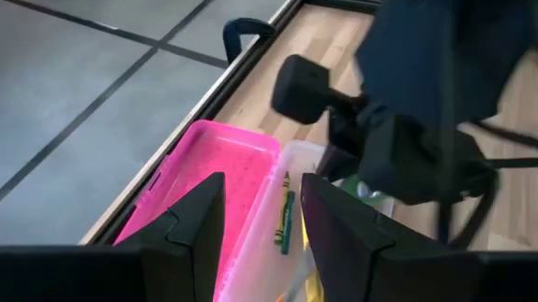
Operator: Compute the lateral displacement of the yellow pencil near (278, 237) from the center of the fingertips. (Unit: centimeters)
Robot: 3.3 cm to the right, roughly.
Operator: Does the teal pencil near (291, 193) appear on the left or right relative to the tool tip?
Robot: Right, I think.
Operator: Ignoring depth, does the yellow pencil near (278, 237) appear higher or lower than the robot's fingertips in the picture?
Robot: The yellow pencil near (278, 237) is lower in the picture.
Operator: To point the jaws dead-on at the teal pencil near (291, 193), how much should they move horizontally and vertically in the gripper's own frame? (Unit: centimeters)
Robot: It's 5.2 cm to the right and 13.8 cm down.
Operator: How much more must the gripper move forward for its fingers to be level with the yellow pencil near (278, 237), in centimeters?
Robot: The yellow pencil near (278, 237): 18.8 cm.
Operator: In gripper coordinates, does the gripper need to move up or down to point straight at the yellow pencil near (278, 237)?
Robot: It's down.
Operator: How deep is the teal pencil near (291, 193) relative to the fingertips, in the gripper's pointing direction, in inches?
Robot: 9.2 in forward.
